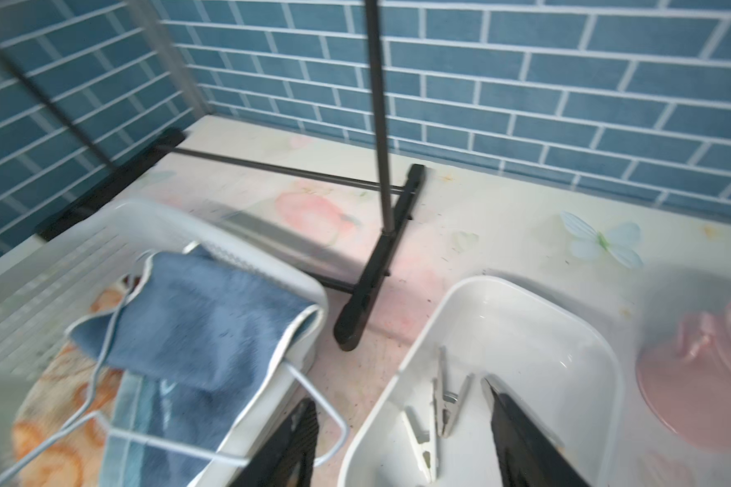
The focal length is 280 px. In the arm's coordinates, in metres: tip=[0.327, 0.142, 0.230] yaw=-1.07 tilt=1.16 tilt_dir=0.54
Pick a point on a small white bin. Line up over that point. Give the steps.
Small white bin: at (512, 287)
Where the gripper would land: (417, 465)
Offset right in the image ≈ 0.109 m
Offset up in the image ≈ 0.140 m
Image right, in the arm's axes = (cos(yaw), sin(yaw)) = (cos(-1.07), sin(-1.07)) = (0.480, -0.877)
Image up, in the arm's axes = (-sin(yaw), cos(yaw)) = (0.877, 0.480)
Move = offset right × image right + offset up × image up = 0.109 × (0.480, -0.877) + 0.140 × (0.877, 0.480) = (0.175, -0.028) m
Target = tip + move = (0.327, 0.142) + (0.175, -0.028) = (0.502, 0.114) m
Distance to move = √(0.175² + (-0.028)²) = 0.177 m
Already lined up (within 0.02 m)? 0.177 ≥ 0.02, so no
